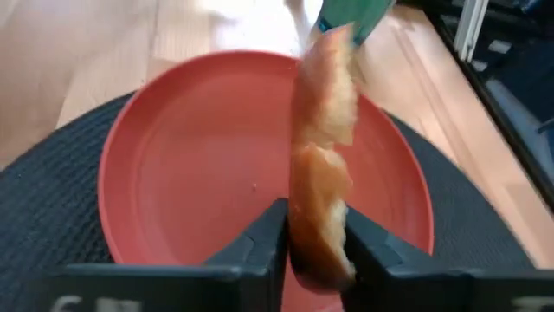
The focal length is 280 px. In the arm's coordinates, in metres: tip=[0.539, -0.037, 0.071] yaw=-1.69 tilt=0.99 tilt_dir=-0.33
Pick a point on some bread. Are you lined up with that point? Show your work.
Bread: at (324, 108)
Where the gripper would land, going straight down: (261, 257)
Gap right in the image: about -0.013 m, ignoring height (the point only appears right of the landing spot because of the viewpoint)
Gap up in the image: about 0.006 m
Image right, in the arm's axes = (cos(yaw), sin(yaw)) = (cos(-1.69), sin(-1.69)) = (-0.119, -0.993)
Image up, in the arm's axes = (-sin(yaw), cos(yaw)) = (0.993, -0.119)
Move = gap right * image right + gap up * image up = -0.013 * (-0.119, -0.993) + 0.006 * (0.993, -0.119) = (0.008, 0.012) m
Goal = tip + move = (0.539, -0.037) + (0.008, 0.012) = (0.547, -0.025) m
Length of the move = sqrt(0.008^2 + 0.012^2) = 0.014 m
Lined up (within 0.02 m)? 0.014 < 0.02, so yes
